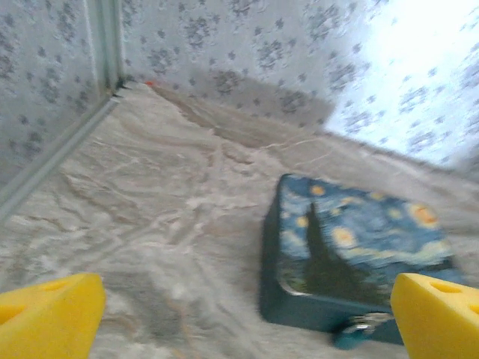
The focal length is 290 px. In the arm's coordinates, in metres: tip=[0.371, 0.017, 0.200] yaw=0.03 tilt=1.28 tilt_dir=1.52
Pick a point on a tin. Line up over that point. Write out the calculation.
Tin: pixel (352, 247)
Going straight down, the gripper lands: below the picture
Gap right in the picture ≈ 0.125 m
Gap up in the picture ≈ 0.101 m
Picture right, in the arm's axes = (cos(yaw), sin(yaw)) = (cos(0.03), sin(0.03)) = (1.000, 0.030)
Picture up, in the arm's axes = (-sin(yaw), cos(yaw)) = (-0.030, 1.000)
Move = gap right × picture right + gap up × picture up = 0.125 × (1.000, 0.030) + 0.101 × (-0.030, 1.000) = (0.122, 0.105) m
Goal = tip + move = (0.371, 0.017) + (0.122, 0.105) = (0.493, 0.122) m
Distance to move = √(0.122² + 0.105²) = 0.161 m
Lined up before the move (within 0.02 m)? 0.161 ≥ 0.02, so no
